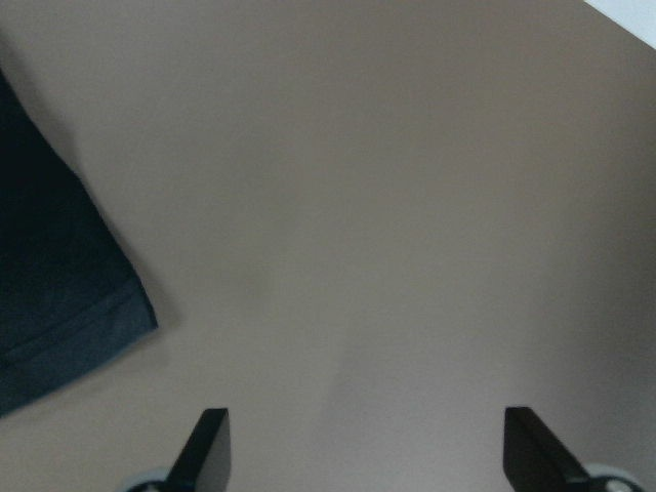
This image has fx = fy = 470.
Q1. Depth of pixel [294, 250] from the viewer?
A1. roughly 25.1 centimeters

Q2. please estimate depth for pixel [593, 299]
A2. roughly 29.5 centimeters

Q3. At what distance from the camera does pixel [208, 461] appear?
A3. roughly 11.4 centimeters

